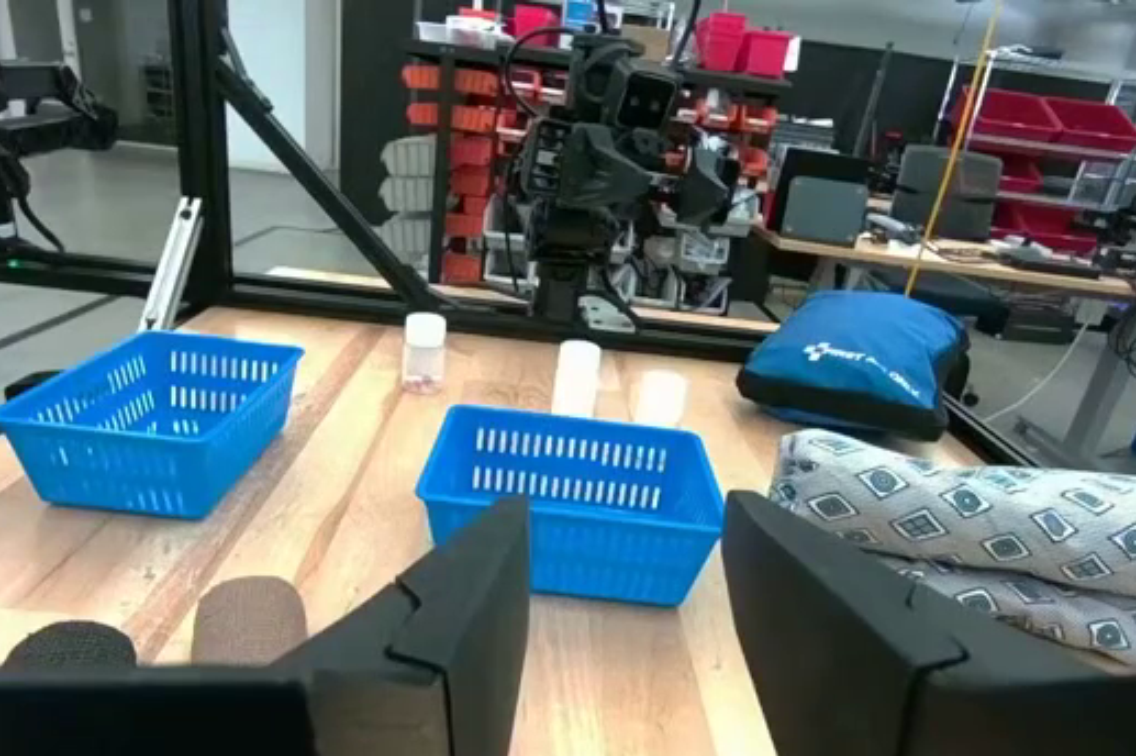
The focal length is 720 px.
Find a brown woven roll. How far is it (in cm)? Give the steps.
Pixel: (251, 616)
Edges: (196, 620), (304, 620)
Size in the image = 304 − 196 = 108 px
True size ≈ 4.1 cm
Depth = focal length × true size / size in the image = 720 × 4.1 / 108 = 27.3 cm
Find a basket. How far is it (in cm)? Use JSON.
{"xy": [618, 482], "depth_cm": 43.8}
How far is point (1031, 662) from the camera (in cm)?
5.8
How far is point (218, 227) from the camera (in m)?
0.699
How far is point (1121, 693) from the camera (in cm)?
4.0
